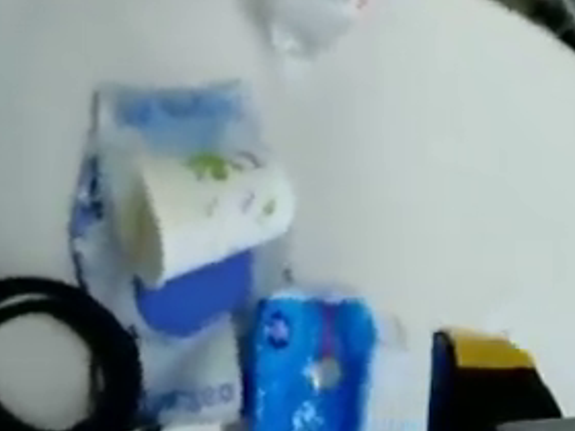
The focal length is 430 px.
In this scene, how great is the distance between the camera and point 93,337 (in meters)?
0.208

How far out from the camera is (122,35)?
11.34 inches

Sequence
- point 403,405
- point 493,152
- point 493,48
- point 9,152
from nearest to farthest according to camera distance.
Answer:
point 9,152, point 403,405, point 493,152, point 493,48

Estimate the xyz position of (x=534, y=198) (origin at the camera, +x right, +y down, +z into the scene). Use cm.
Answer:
(30.1, -0.7, 46.3)

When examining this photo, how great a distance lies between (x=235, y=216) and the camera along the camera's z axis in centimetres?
20.7

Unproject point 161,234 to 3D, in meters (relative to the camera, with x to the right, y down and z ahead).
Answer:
(-0.054, 0.009, 0.184)

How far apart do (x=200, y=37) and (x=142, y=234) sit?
18.8cm

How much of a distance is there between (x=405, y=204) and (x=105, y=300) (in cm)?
24.5

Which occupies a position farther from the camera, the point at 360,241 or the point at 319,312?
the point at 360,241

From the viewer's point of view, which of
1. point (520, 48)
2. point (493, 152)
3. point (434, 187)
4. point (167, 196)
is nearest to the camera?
point (167, 196)

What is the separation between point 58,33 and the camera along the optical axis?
264 mm

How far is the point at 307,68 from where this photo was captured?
1.169 ft

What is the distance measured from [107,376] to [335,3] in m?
0.283

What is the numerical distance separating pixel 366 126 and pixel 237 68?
0.121 meters

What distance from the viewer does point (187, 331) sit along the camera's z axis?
9.37 inches

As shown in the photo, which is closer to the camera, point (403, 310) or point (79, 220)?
point (79, 220)

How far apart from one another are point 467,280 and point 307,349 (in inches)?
7.61

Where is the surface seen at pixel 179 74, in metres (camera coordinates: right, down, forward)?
(-0.077, -0.103, 0.299)

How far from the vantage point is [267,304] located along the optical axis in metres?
0.244

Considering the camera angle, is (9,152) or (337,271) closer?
(9,152)

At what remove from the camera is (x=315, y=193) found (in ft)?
1.049

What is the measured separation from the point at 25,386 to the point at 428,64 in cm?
46.2

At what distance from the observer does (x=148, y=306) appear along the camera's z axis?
0.233 metres
